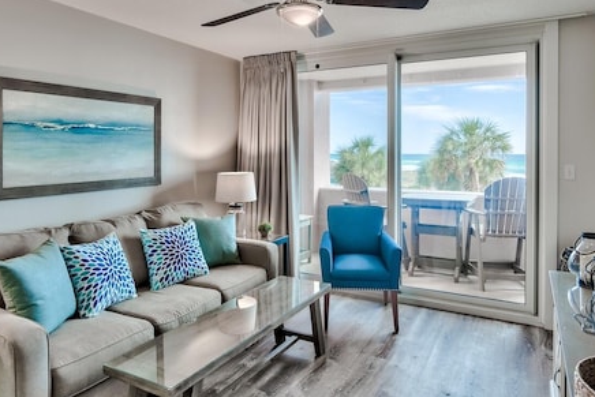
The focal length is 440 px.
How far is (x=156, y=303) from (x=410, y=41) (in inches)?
118

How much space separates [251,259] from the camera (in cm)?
371

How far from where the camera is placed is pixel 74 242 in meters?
2.86

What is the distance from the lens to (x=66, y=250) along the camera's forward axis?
2564 millimetres

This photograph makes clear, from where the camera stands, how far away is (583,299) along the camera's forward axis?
216cm

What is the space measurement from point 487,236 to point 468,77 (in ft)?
4.63

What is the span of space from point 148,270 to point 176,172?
1139mm

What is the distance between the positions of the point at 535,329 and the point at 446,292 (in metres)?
0.73

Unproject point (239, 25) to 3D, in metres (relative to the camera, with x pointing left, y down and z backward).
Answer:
(0.46, -1.37, -3.40)

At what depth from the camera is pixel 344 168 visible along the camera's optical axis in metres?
4.48

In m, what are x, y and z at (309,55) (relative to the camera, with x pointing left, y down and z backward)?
(-0.11, -1.45, -4.37)

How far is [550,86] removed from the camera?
11.2 feet

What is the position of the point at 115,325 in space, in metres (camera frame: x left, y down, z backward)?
(0.97, 0.67, -2.38)

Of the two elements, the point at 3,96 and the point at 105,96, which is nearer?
the point at 3,96

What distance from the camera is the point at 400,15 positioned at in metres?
3.21

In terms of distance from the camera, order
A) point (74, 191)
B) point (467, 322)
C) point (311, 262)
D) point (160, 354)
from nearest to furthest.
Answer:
1. point (160, 354)
2. point (74, 191)
3. point (467, 322)
4. point (311, 262)

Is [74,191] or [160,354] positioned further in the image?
[74,191]

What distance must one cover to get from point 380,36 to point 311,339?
2565 mm

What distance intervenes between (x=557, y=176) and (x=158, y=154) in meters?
3.21

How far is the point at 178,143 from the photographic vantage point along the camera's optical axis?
4002mm

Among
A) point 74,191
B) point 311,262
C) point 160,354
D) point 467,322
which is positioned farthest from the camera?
point 311,262

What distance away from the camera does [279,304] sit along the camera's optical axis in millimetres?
2726

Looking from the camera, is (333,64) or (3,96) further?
(333,64)
